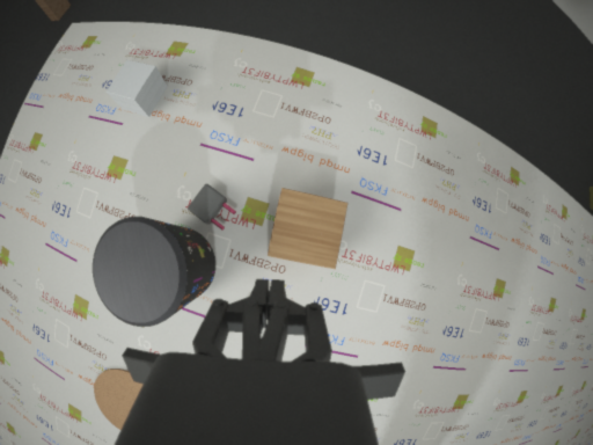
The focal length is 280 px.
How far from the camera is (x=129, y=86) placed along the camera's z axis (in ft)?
0.74

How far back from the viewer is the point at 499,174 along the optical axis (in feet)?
1.03

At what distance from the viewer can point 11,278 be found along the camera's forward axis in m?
0.23

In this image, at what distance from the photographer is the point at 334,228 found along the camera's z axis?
223mm

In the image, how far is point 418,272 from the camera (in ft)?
0.94

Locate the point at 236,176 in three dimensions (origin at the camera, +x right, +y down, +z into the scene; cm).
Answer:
(-6.1, -4.7, 27.5)

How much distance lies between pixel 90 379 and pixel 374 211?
0.40m

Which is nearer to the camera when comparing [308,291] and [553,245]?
[308,291]

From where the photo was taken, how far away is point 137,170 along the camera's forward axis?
264mm

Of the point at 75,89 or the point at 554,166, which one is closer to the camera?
the point at 75,89

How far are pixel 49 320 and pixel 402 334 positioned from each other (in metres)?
0.44

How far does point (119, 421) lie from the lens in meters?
0.23

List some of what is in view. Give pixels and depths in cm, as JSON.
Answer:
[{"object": "charger", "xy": [209, 205], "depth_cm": 25.3}, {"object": "coaster", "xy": [116, 394], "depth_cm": 23.2}, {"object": "cube", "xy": [307, 228], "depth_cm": 22.1}, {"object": "can", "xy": [151, 269], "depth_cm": 15.4}]

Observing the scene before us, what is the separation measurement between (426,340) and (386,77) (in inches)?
51.13

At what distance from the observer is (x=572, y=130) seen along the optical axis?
1415 millimetres

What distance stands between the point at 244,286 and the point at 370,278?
0.13 metres

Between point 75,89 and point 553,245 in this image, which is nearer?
point 75,89

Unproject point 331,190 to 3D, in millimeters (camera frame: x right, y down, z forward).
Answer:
(37, -33, 285)
